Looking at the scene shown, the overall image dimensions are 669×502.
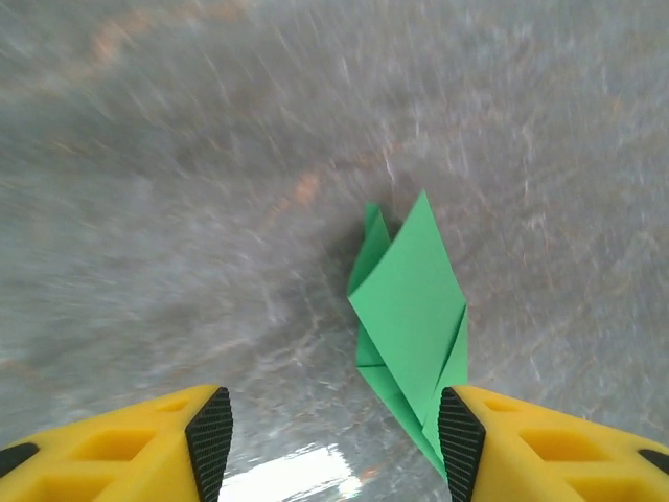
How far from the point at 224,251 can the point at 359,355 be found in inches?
3.86

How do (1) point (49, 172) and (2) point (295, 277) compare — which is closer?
(1) point (49, 172)

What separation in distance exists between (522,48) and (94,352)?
370 millimetres

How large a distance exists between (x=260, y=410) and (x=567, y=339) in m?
0.269

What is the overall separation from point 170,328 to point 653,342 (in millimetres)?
467

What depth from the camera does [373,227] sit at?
0.248m

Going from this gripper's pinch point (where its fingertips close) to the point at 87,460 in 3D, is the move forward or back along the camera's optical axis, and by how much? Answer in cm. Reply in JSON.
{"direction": "back", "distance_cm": 3.4}

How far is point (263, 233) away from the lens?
0.705 ft

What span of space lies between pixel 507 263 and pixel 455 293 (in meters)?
0.068

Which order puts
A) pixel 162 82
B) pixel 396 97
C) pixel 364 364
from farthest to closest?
pixel 396 97 > pixel 364 364 > pixel 162 82

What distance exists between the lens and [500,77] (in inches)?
12.53

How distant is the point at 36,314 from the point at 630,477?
19.3cm

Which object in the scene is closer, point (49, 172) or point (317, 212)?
point (49, 172)

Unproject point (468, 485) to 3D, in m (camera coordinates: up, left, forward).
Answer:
(-0.044, -0.026, 0.076)

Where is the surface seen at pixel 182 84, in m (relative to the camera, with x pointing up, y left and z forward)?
(0.082, 0.071, 0.199)

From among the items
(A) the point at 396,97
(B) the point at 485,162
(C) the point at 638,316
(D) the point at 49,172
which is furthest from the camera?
(C) the point at 638,316

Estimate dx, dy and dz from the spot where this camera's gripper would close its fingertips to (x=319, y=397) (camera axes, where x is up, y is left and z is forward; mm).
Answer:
(-45, 7, 132)

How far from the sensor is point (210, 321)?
19.9 centimetres

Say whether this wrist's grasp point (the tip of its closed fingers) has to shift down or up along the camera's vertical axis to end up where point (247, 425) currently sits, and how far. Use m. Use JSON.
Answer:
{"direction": "down", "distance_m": 0.052}

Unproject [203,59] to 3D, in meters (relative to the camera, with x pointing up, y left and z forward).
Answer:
(0.096, 0.063, 0.204)

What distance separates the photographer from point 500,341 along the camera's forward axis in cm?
30.1

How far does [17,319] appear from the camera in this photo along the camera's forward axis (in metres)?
0.162

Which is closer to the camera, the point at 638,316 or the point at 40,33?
the point at 40,33

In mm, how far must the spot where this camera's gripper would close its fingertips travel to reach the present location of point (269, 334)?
124

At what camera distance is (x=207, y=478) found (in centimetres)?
7.9

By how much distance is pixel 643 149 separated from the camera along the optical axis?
16.91 inches

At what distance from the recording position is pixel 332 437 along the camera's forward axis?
228 mm
